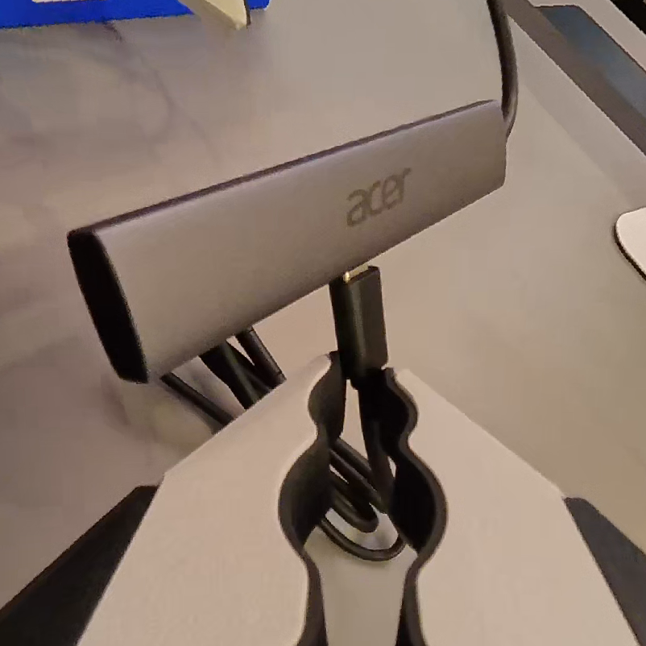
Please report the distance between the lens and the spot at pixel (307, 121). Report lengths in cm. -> Measured from the camera, the spot at pixel (307, 121) is 39.5 centimetres away.
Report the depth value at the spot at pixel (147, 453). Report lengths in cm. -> The spot at pixel (147, 453) lies at roughly 23.6 centimetres from the camera.
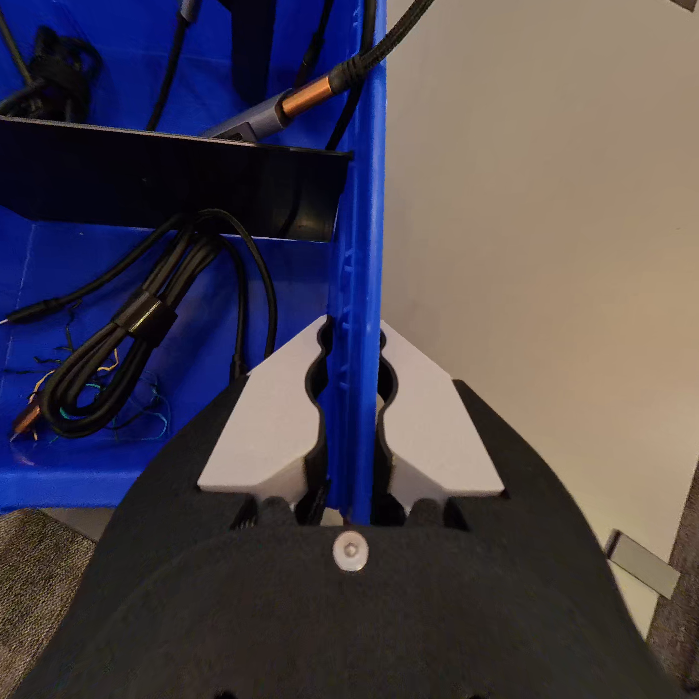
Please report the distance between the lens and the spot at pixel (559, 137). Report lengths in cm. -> Measured from the camera, the spot at pixel (559, 137) is 22.5 centimetres away.
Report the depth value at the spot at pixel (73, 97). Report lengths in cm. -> The spot at pixel (73, 97) lies at roughly 16.4 centimetres from the camera.
